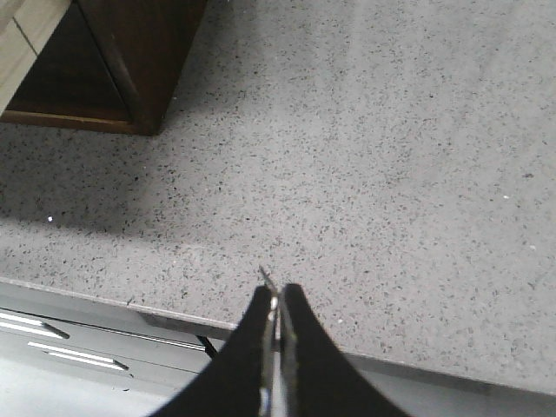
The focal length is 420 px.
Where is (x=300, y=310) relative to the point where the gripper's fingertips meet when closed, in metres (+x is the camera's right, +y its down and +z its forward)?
(0.004, -0.006, -0.020)

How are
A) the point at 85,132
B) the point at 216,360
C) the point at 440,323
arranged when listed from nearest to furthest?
1. the point at 216,360
2. the point at 440,323
3. the point at 85,132

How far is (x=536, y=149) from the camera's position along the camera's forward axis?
317 millimetres

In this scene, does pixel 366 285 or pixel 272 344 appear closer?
pixel 272 344

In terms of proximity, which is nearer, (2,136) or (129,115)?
(129,115)

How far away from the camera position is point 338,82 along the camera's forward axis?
14.21 inches

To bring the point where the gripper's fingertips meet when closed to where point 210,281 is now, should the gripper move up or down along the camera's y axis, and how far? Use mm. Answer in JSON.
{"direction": "down", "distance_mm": 21}

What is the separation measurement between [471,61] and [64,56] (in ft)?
1.04

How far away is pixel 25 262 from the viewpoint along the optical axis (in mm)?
283

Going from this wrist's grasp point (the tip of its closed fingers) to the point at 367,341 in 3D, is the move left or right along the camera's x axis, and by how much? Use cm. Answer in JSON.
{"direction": "right", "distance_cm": 5.0}

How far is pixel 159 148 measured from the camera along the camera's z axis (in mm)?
329

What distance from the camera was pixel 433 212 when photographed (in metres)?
0.29

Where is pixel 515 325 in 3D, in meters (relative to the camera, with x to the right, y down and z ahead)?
(0.138, 0.074, 0.253)

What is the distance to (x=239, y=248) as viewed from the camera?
0.933 ft

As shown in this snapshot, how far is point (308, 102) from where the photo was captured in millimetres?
350

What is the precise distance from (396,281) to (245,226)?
0.11 m

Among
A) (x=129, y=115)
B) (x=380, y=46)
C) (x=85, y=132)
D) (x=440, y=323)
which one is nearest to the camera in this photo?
(x=440, y=323)

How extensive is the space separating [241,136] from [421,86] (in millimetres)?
156

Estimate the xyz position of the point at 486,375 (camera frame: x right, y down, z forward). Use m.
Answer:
(0.114, 0.098, 0.239)

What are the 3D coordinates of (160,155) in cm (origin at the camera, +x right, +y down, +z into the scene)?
(-9.2, -3.4, 32.6)

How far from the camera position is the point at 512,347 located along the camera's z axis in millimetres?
246

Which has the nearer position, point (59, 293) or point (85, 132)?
point (59, 293)

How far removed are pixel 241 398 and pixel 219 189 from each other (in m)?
0.25

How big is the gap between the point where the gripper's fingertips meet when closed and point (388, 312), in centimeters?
16.0

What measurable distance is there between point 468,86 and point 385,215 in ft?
0.47

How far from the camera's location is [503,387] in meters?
0.24

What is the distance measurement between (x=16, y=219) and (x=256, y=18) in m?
0.27
